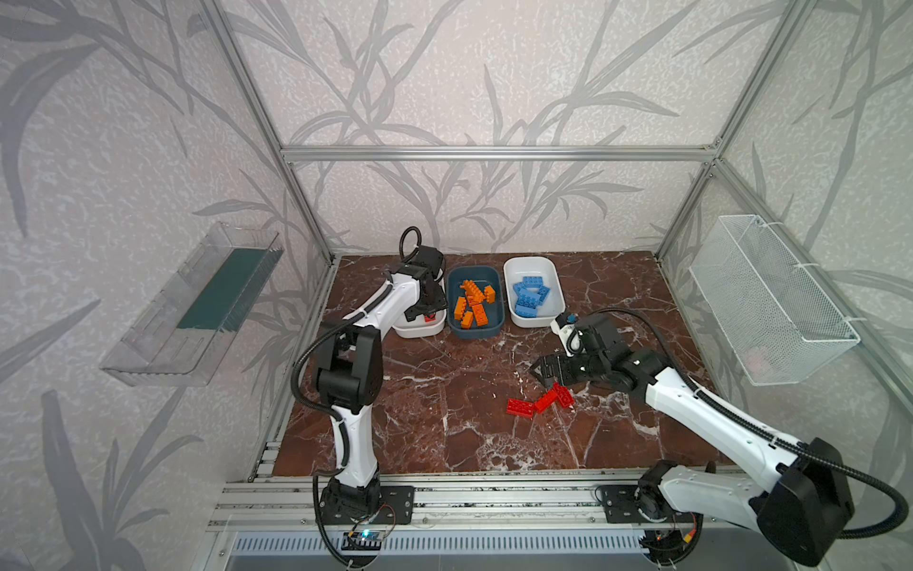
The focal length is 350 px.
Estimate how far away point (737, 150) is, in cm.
91.6
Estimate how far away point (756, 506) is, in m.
0.460
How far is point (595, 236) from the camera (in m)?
1.223
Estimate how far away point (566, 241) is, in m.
1.241
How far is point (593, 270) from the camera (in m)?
1.190
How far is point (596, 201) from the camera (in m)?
1.111
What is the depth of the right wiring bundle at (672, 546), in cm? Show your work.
Edge pixels: (646, 548), (697, 545)
True size ≈ 9.8 cm
Apparent size = √((697 - 646)² + (548 - 545)²) = 51 px
Depth = focal length × true size / apparent size = 350 × 9.8 / 51 = 67.3 cm
